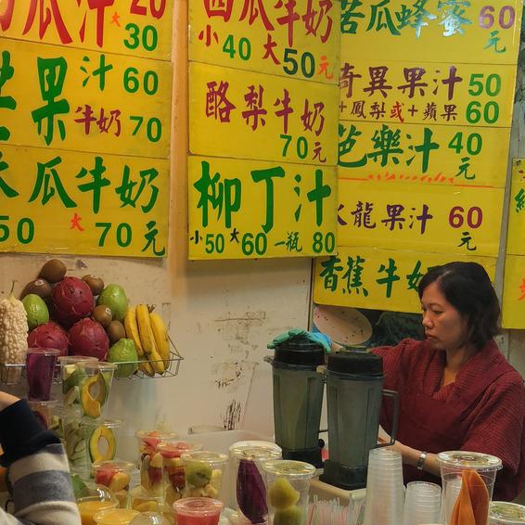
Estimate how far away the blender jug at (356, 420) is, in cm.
232.0
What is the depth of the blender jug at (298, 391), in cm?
245.9
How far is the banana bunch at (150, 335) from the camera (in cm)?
307.2
